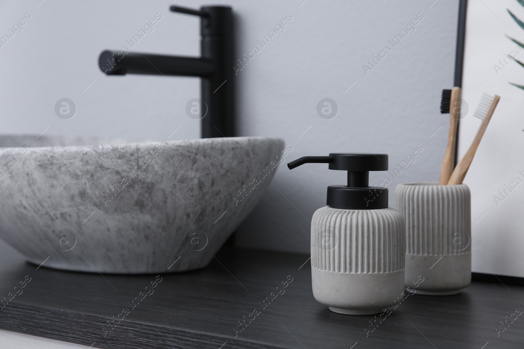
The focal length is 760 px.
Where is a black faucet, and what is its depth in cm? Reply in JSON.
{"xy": [193, 66], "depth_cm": 86.6}
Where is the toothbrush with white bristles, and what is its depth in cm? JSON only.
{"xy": [468, 157], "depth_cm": 70.2}
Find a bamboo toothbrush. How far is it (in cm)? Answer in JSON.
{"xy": [454, 116], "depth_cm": 71.0}
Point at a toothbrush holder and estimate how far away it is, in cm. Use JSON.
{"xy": [436, 236], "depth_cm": 68.8}
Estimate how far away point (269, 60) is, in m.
0.920
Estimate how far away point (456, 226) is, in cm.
69.0
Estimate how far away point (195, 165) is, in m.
0.725
